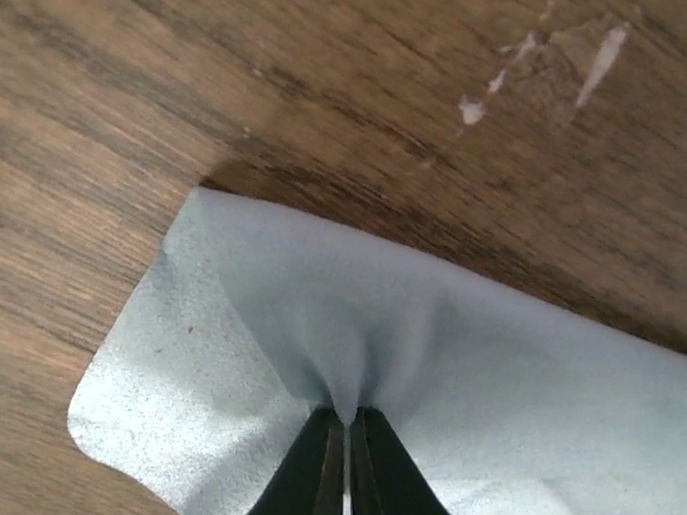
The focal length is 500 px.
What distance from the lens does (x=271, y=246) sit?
75 mm

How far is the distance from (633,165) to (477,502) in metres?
0.074

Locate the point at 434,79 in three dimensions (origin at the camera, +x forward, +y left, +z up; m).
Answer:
(0.068, -0.012, 0.024)

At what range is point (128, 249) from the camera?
78 millimetres

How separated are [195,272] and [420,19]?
49 millimetres

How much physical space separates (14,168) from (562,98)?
0.261 ft

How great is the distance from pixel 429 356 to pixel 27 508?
92mm

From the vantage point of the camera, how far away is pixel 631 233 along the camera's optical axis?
3.10 inches

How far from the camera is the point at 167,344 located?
0.083m

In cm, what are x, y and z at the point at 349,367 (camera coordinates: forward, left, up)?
(8.4, -0.1, -1.9)

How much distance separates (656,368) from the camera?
0.088 metres

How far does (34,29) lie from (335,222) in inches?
1.88

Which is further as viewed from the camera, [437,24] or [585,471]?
[585,471]

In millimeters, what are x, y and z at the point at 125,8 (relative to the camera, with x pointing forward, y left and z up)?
(63, 28, 32)

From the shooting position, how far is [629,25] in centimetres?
6.5

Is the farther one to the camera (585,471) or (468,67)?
(585,471)

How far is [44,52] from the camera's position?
6.5cm

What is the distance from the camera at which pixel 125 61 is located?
0.065 metres

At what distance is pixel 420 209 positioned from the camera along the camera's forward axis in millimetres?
76
